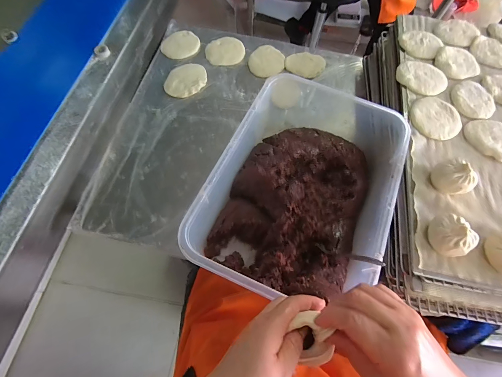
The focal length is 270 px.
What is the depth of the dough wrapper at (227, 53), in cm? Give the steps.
Opposite edges: (204, 51), (245, 51)
True size ≈ 10.5 cm
Size in pixels = 245 − 204 = 41 px
Distance from the camera = focal length × true size ÷ size in pixels = 270 × 10.5 ÷ 41 = 69.1 cm
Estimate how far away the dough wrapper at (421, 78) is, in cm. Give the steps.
Opposite edges: (396, 69), (447, 86)
True size ≈ 10.9 cm
Size in pixels = √((447 − 396)² + (86 − 69)²) = 54 px
Distance from the camera = focal length × true size ÷ size in pixels = 270 × 10.9 ÷ 54 = 54.5 cm
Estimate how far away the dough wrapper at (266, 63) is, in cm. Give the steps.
Opposite edges: (247, 61), (284, 61)
True size ≈ 9.5 cm
Size in pixels = 284 − 247 = 37 px
Distance from the camera = focal length × true size ÷ size in pixels = 270 × 9.5 ÷ 37 = 69.3 cm
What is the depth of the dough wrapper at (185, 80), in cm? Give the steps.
Opposite edges: (165, 81), (207, 80)
True size ≈ 10.2 cm
Size in pixels = √((207 − 165)² + (81 − 80)²) = 42 px
Distance from the camera = focal length × true size ÷ size in pixels = 270 × 10.2 ÷ 42 = 65.6 cm
